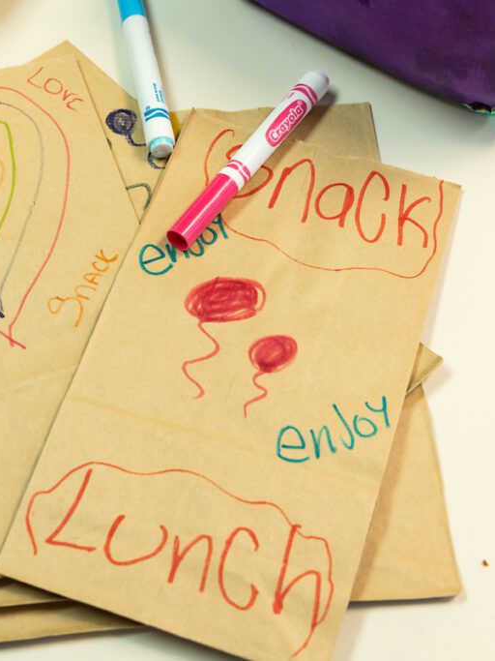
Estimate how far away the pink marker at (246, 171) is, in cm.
53.6
